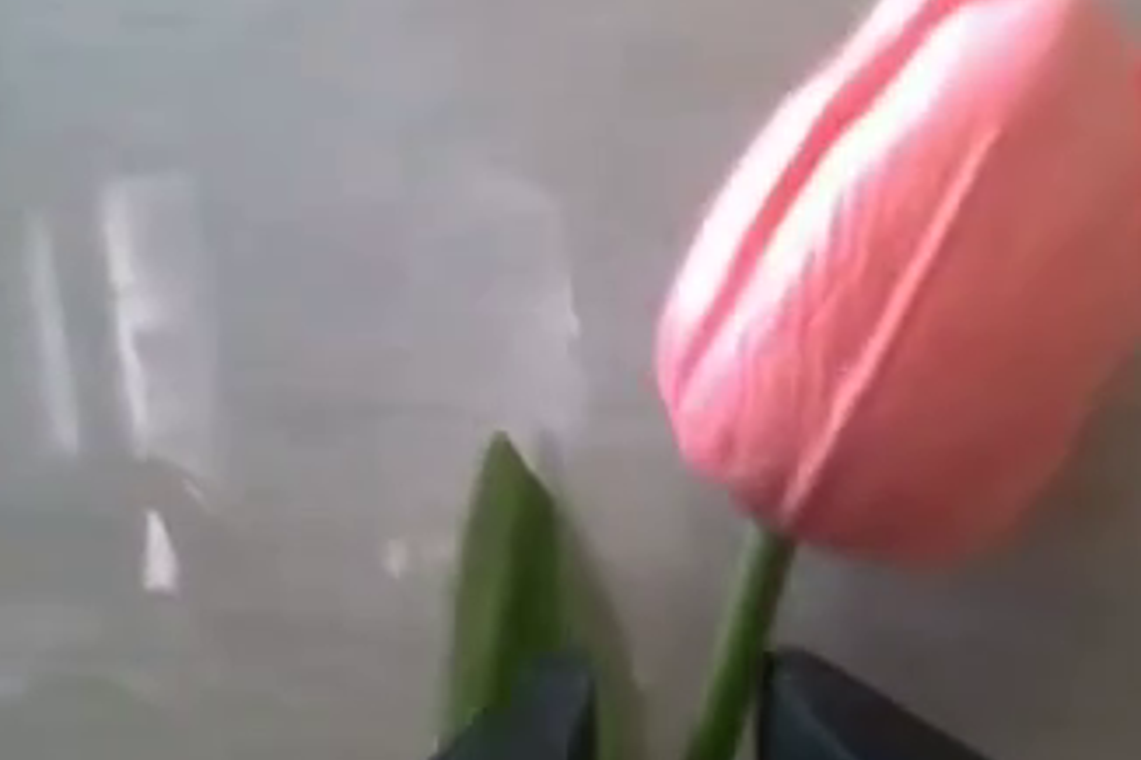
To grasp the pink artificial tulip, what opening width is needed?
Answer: 3 cm
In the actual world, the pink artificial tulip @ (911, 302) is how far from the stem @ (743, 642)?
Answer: 4 cm
